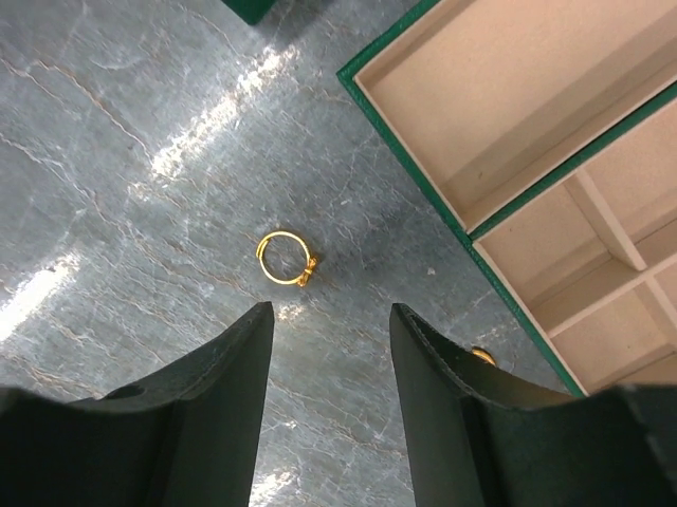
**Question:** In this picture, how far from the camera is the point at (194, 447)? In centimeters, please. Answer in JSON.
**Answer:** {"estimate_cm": 6.6}

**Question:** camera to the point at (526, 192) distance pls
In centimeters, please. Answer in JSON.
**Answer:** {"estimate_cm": 13.1}

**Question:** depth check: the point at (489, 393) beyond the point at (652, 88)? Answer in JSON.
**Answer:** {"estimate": false}

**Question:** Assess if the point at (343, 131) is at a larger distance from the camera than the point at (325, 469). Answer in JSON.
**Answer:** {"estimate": false}

